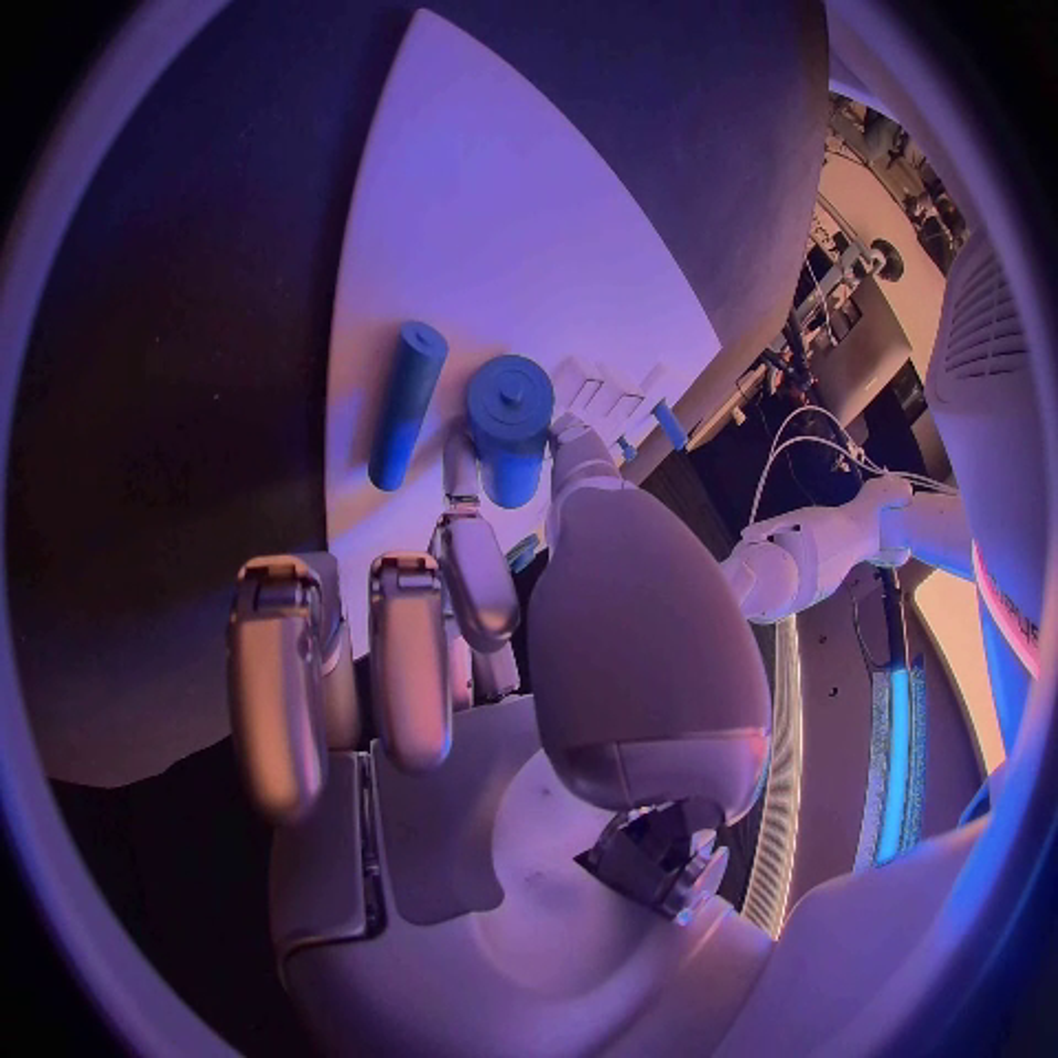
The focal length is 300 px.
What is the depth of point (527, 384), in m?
0.11
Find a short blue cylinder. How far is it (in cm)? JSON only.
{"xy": [419, 353], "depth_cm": 7.2}
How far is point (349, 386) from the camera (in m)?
0.08
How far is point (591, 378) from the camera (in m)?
0.14
